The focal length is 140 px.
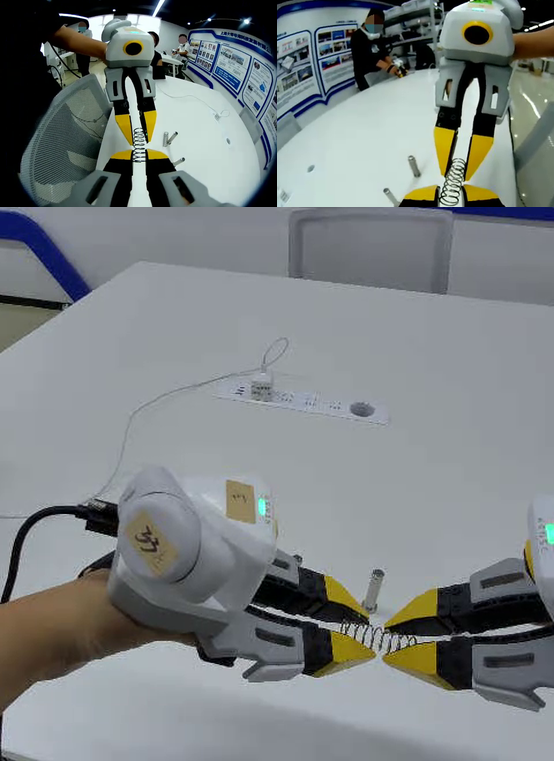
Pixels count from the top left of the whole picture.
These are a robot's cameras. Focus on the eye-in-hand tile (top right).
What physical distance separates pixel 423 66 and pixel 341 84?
1433 mm

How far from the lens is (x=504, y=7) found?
9.1 cm

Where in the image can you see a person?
(374, 44)

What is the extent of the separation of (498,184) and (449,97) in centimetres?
21.5

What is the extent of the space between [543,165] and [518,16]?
281mm

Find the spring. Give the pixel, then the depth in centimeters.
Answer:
[453, 182], 11.5 centimeters

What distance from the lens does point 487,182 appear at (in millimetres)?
218

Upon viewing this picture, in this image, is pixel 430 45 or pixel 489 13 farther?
pixel 430 45

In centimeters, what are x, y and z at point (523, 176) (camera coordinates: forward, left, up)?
(21.2, -23.7, -16.3)

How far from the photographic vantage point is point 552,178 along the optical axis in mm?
137

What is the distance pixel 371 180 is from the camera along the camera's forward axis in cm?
29.4

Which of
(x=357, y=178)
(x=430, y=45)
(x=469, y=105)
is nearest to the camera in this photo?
(x=357, y=178)

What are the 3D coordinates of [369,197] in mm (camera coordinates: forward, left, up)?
(246, 113, -197)

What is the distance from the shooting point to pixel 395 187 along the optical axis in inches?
10.44

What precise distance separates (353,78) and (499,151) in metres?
2.580

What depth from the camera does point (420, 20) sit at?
2.818 metres

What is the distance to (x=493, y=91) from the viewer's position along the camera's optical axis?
0.130m

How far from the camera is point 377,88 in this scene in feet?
4.037

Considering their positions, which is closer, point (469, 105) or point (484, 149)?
point (484, 149)
